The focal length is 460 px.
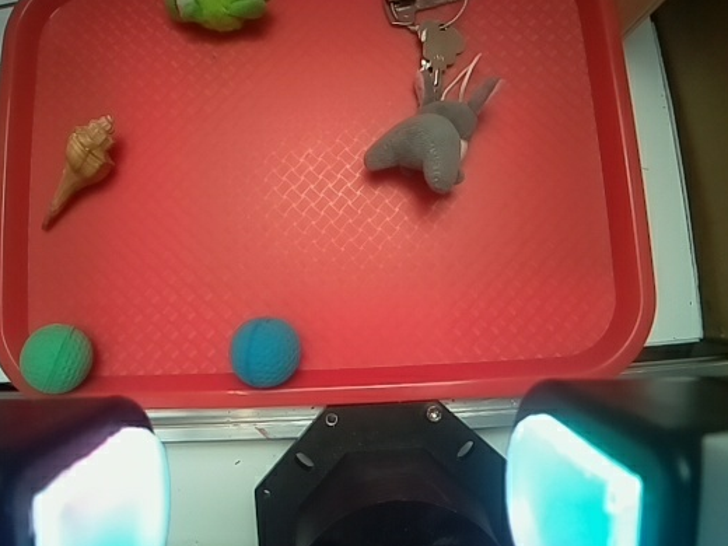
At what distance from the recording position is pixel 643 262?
293 mm

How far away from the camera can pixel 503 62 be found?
0.310 metres

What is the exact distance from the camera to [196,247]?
0.291 meters

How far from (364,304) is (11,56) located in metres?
0.295

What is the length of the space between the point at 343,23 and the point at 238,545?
35.3cm

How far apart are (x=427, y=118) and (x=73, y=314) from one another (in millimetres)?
254

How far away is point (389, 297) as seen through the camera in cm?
29.6

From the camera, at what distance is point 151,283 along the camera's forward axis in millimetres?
288

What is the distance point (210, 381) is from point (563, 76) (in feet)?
1.007

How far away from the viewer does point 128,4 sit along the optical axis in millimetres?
298

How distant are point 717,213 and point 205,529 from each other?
15.27 inches

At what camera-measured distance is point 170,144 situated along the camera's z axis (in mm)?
294

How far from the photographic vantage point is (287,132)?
299 mm

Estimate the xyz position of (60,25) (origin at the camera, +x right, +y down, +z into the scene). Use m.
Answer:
(-0.215, -0.177, 0.294)

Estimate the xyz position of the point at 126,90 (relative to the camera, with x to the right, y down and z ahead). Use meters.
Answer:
(-0.161, -0.125, 0.294)

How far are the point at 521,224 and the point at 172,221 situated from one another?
226mm

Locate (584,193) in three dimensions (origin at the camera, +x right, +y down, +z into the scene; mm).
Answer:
(144, -52, 308)

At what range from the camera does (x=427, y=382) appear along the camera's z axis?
281 millimetres
